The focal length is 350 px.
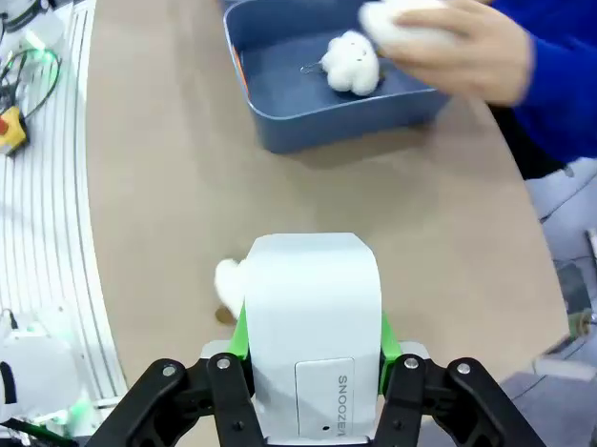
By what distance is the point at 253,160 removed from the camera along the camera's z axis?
425 millimetres

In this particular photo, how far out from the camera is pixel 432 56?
23.2 cm

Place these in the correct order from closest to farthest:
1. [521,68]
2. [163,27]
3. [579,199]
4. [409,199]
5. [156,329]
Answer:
1. [521,68]
2. [156,329]
3. [409,199]
4. [163,27]
5. [579,199]

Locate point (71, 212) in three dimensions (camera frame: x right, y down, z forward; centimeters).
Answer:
(-42.3, -2.3, 54.8)

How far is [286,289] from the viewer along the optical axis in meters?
0.106

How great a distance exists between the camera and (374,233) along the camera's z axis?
0.408m

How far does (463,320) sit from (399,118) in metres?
0.267

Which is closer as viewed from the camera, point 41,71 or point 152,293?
point 152,293

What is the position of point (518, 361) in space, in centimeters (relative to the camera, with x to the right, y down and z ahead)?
(29.3, 18.3, 37.0)

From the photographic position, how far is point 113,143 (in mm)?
426

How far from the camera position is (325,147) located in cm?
43.4

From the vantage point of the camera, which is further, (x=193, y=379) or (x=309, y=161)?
(x=309, y=161)

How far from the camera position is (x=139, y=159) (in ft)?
1.379

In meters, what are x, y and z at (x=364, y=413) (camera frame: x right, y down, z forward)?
(0.024, 0.068, 0.110)

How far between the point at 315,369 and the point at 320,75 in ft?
1.421

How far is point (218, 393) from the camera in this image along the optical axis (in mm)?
87

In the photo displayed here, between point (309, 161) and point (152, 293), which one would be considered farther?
point (309, 161)

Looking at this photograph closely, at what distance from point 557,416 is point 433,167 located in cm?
157.0

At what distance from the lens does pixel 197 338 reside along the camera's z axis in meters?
0.367

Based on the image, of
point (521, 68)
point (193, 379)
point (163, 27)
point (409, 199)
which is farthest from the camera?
point (163, 27)

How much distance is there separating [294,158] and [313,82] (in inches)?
4.70

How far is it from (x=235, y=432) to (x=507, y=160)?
1.688 ft

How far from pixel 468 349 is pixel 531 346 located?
10.8cm
